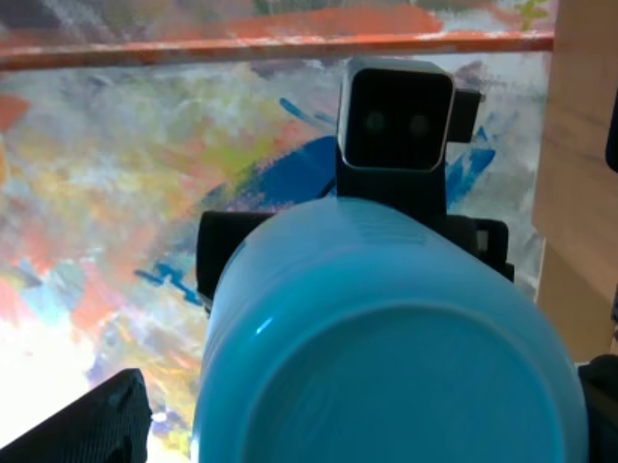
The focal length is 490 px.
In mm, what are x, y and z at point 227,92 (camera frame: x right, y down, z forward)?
(-153, -265, 940)

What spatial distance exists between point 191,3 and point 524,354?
0.94m

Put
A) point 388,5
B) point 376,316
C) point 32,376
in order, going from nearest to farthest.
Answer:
point 376,316
point 388,5
point 32,376

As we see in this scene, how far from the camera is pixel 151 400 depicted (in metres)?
1.27

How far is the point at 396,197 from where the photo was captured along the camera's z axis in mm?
205

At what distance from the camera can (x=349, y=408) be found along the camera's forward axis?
6.8cm

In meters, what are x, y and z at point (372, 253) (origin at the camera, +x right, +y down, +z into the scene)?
(0.010, 0.003, 0.073)

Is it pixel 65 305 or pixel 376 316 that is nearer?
pixel 376 316

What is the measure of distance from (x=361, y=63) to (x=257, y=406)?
0.494 feet

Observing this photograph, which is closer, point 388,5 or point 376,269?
point 376,269

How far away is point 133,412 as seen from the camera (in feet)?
0.29

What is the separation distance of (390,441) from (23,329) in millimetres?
1324

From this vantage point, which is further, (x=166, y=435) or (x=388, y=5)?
(x=166, y=435)

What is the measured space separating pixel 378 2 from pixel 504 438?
0.92 m

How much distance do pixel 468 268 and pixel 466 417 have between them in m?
0.02

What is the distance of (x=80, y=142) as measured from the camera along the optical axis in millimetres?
989

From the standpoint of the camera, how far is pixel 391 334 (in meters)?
0.07

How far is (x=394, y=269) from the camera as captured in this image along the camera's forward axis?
0.07 m

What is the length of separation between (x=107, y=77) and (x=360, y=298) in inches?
39.17

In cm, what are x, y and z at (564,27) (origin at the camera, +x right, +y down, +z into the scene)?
(45.1, -36.0, 82.4)

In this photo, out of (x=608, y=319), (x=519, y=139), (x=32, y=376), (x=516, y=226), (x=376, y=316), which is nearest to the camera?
(x=376, y=316)

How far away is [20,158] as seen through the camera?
1.01 meters

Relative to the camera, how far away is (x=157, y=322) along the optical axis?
117.0 cm
